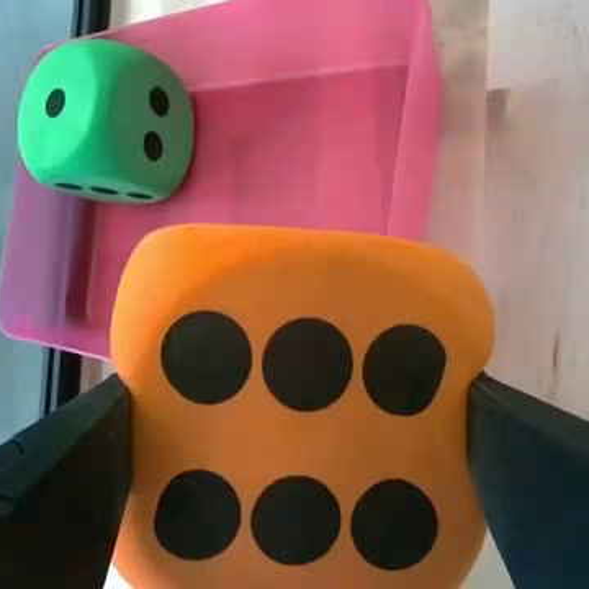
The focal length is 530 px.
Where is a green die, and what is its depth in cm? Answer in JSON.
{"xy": [105, 103], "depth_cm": 28.6}
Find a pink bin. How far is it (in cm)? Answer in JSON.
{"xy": [308, 72], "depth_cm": 30.3}
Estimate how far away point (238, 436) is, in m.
0.10
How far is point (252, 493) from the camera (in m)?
0.10
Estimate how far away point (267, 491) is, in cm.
9.8
